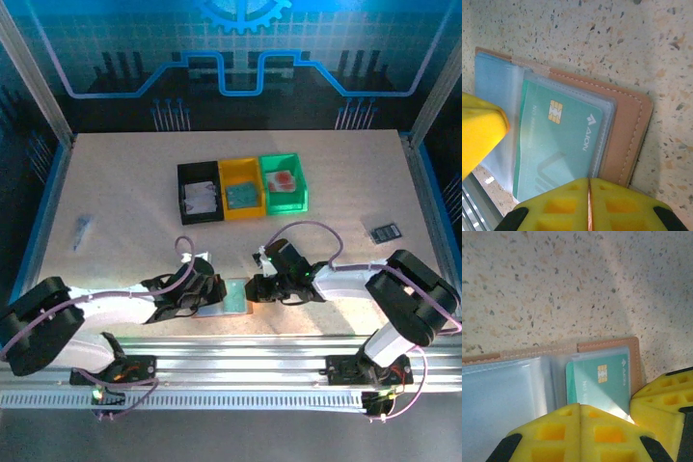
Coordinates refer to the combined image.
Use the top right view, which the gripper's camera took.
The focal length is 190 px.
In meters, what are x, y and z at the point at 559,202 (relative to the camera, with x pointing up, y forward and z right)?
(-0.033, 0.071, -0.007)

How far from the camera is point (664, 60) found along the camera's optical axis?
68 mm

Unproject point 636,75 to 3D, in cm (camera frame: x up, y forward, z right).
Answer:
(1.6, 7.6, 2.4)

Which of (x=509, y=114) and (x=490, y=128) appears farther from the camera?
(x=509, y=114)

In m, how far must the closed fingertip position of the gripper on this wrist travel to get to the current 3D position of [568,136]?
0.027

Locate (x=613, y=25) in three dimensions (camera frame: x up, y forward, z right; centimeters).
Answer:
(3.9, 8.1, 1.6)

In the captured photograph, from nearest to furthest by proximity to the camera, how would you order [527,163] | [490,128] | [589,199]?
[589,199] → [490,128] → [527,163]

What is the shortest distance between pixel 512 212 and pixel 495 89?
11.1cm

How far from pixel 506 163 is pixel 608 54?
0.114 meters

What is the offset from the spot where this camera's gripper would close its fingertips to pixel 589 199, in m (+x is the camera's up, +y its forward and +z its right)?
(0.001, -0.016, -0.001)

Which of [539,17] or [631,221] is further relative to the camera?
[539,17]

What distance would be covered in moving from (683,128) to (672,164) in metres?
0.015

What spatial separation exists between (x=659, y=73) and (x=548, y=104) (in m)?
0.059

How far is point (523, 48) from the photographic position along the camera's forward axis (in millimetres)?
128

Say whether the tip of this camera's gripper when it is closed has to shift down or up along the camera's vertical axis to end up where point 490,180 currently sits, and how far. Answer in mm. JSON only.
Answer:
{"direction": "down", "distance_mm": 29}

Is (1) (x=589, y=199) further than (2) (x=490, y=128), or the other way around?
(2) (x=490, y=128)

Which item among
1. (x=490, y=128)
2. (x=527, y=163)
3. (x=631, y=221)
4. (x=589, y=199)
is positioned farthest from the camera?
(x=527, y=163)

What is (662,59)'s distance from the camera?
6.9cm

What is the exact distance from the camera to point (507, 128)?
0.112 metres

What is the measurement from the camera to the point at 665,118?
0.230ft

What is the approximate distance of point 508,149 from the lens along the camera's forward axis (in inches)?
5.60

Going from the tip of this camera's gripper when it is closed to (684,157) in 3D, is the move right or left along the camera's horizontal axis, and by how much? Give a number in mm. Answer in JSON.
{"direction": "right", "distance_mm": 33}

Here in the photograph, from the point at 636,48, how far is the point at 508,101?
94 millimetres

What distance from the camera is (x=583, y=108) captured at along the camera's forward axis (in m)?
0.089

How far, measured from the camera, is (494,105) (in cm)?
11.2

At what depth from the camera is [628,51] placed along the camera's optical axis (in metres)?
0.077
